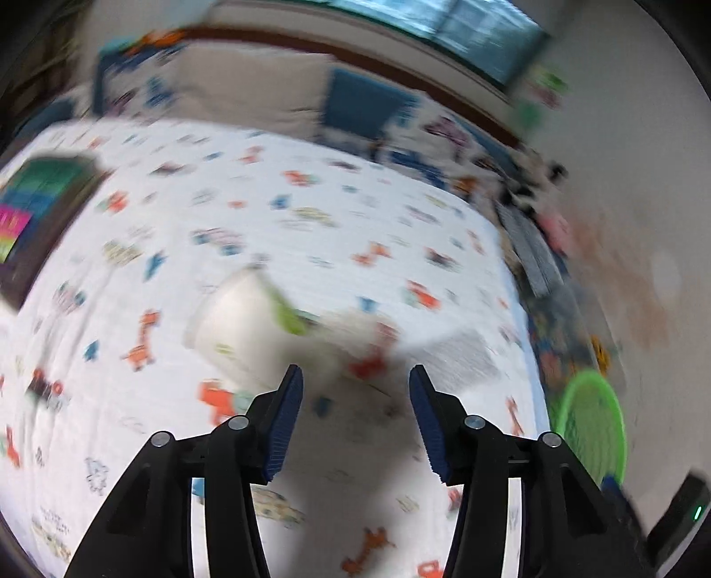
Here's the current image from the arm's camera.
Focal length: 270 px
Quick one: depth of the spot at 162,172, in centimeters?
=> 25.2 cm
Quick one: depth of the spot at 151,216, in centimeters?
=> 21.9 cm
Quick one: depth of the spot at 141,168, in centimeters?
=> 24.4 cm
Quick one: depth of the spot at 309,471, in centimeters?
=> 16.6 cm
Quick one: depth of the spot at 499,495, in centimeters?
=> 4.6 cm
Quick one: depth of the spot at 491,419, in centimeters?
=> 24.6 cm
